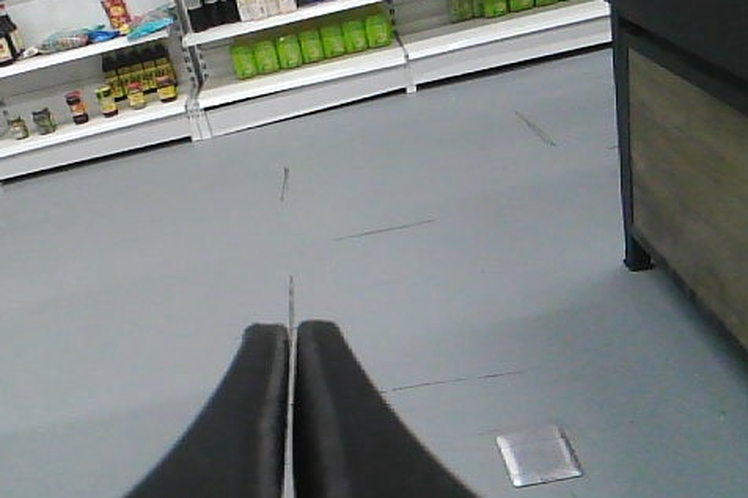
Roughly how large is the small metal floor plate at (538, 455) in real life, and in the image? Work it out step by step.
Real span ≈ 11.6 cm
Opposite edges: (504, 462), (572, 449)
Span in the image = sqrt((572 - 504)^2 + (462 - 449)^2) = 69 px
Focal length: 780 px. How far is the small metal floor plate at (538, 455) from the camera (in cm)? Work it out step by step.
Depth = focal length * real span / span in the image = 780 * 11.6 / 69 = 131.1 cm
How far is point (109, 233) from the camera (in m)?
2.626
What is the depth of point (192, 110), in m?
3.262
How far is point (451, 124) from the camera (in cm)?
280.1
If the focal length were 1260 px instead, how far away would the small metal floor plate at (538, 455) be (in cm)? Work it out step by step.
Depth = focal length * real span / span in the image = 1260 * 11.6 / 69 = 211.8 cm
